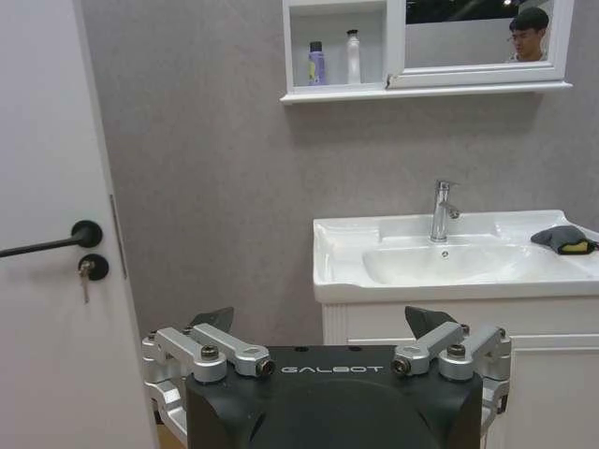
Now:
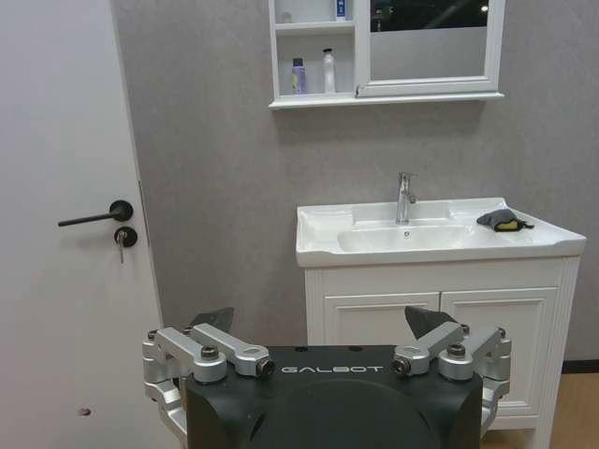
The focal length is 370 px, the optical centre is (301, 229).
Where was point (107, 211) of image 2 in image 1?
[68, 236]
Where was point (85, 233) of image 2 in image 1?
[41, 262]
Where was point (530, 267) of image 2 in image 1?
out of view
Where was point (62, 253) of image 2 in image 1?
[10, 288]
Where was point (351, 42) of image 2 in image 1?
[381, 21]
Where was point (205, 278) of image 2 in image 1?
[206, 300]
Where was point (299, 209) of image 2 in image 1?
[316, 222]
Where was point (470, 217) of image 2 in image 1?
[522, 234]
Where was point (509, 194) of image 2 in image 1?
[569, 206]
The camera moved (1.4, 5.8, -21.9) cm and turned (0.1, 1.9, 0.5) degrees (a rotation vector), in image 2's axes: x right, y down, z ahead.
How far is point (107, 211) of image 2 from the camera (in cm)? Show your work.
Match in image 1: (68, 236)
Lens distortion: small
Corrected for the turn = (68, 236) rotated by (-0.1, -1.9, -0.5) degrees = (51, 239)
Shift in x = 51 - 107 = -56 px
Pixels from centre = 51 - 301 = -250 px
Depth = (focal length * move right - pixels from centre * move ahead) / shift = (370 * 1.4 - (-250) * (-21.9)) / (-56) = (518 - 5475) / (-56) = -4957 / (-56) = 88.5 cm
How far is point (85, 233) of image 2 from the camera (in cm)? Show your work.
Match in image 1: (41, 262)
Lens distortion: small
Corrected for the turn = (41, 262) rotated by (-0.1, -1.9, -0.5) degrees = (22, 266)
Shift in x = 22 - 85 = -63 px
Pixels from centre = 22 - 301 = -279 px
Depth = (focal length * move right - pixels from centre * move ahead) / shift = (370 * 1.4 - (-279) * (-21.9)) / (-63) = (518 - 6110.1) / (-63) = -5592.1 / (-63) = 88.8 cm
